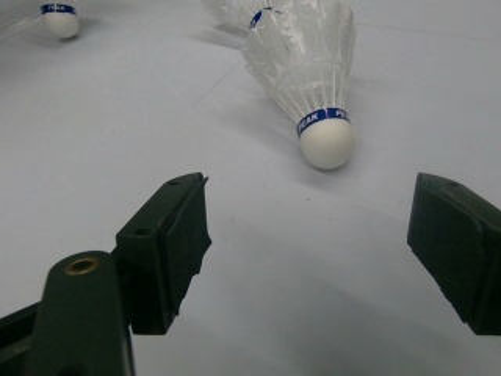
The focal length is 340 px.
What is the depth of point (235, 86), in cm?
22.4
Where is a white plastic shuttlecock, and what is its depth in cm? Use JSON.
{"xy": [68, 27], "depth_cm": 28.3}
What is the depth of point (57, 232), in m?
0.159
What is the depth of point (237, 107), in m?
0.209
